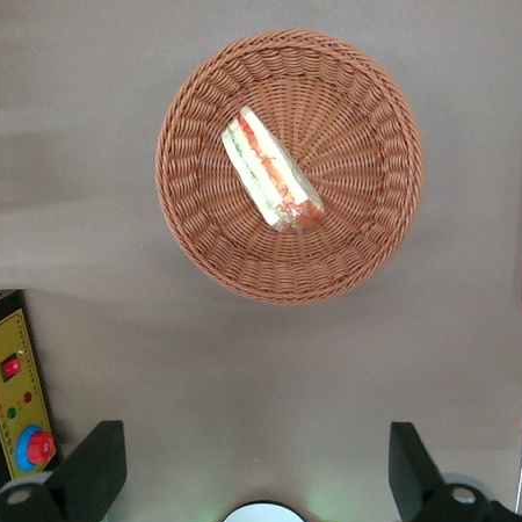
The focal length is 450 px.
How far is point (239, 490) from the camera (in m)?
0.696
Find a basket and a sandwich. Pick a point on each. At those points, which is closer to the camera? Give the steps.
Basket: at (198, 232), depth ≈ 53.2 cm
Sandwich: at (270, 169), depth ≈ 44.5 cm
Depths: 44.5 < 53.2
Closer: sandwich
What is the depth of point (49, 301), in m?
0.602
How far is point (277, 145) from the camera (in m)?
0.459
